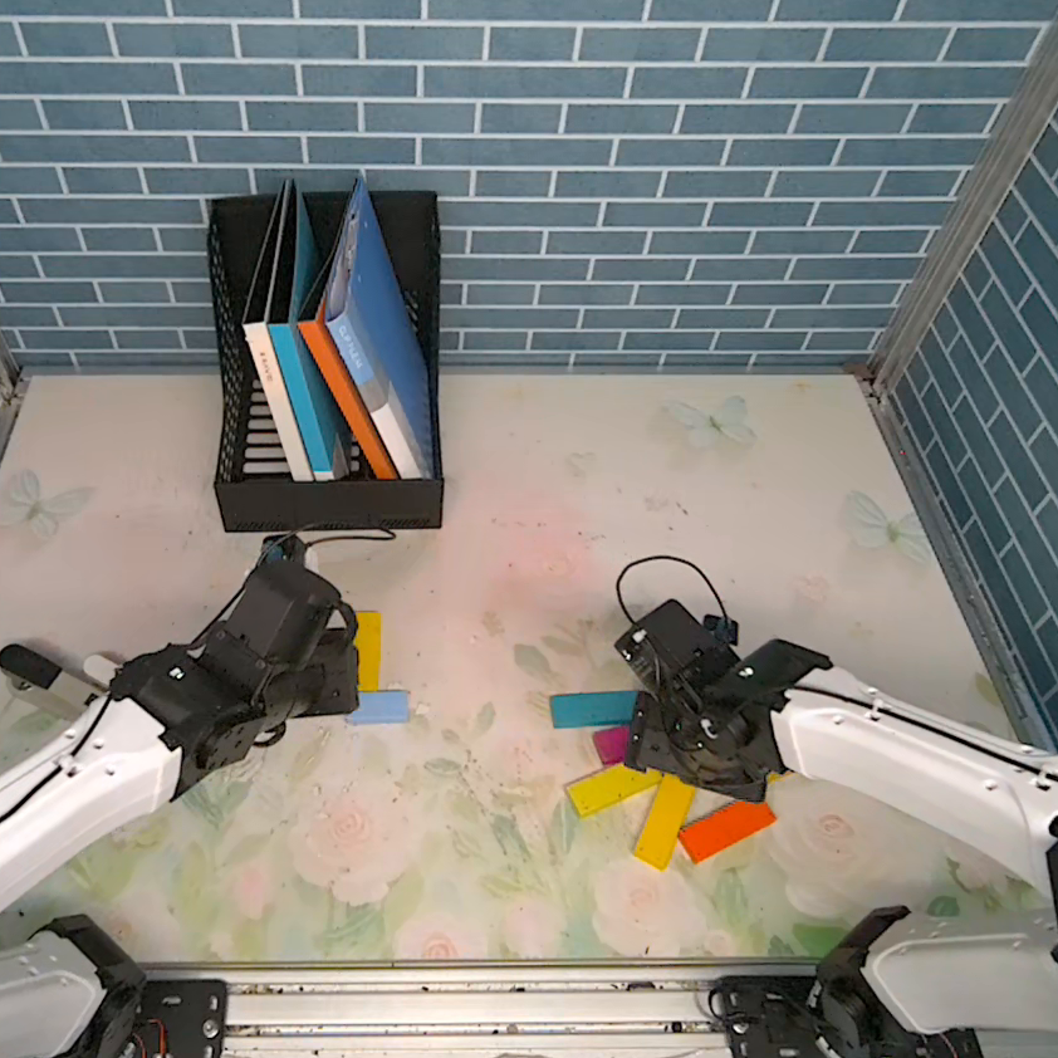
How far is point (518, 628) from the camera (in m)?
1.001
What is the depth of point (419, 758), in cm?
90.6
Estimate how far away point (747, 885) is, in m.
0.834
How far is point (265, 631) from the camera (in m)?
0.621
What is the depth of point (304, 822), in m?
0.866
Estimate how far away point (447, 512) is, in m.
1.086
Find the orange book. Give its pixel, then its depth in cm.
(322, 343), 87.8 cm
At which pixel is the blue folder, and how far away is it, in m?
(377, 332), 1.045 m
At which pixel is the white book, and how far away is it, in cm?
(263, 343), 86.0 cm
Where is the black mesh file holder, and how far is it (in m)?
(251, 479), 1.097 m
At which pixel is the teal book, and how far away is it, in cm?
(305, 376), 89.8 cm
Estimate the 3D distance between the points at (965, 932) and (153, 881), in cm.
64.0
